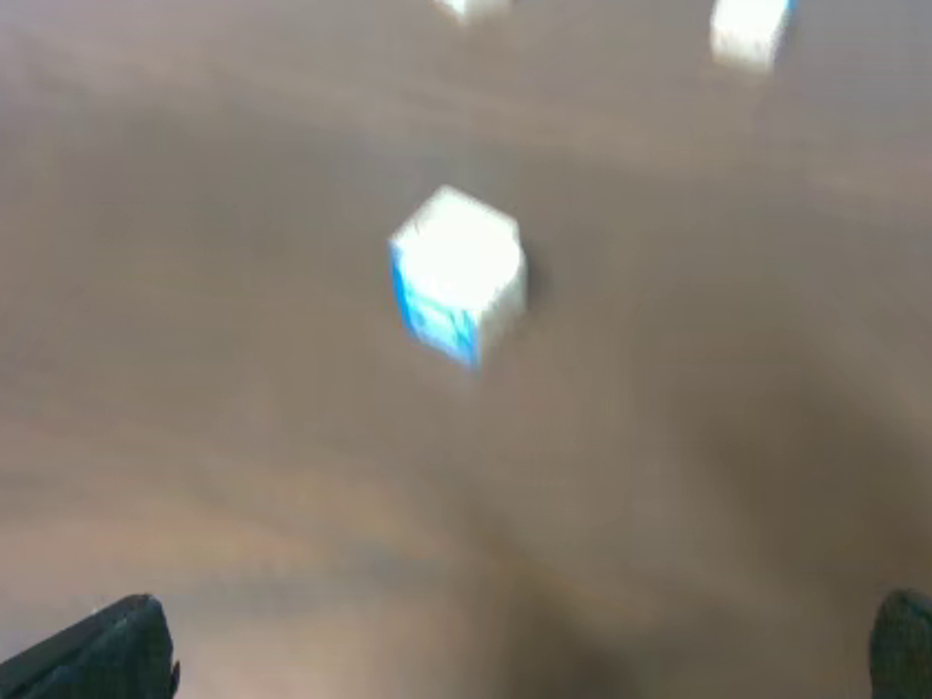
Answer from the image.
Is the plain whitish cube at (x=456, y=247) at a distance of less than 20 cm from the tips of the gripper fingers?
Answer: Yes.
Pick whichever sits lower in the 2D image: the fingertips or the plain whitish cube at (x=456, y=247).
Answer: The fingertips.
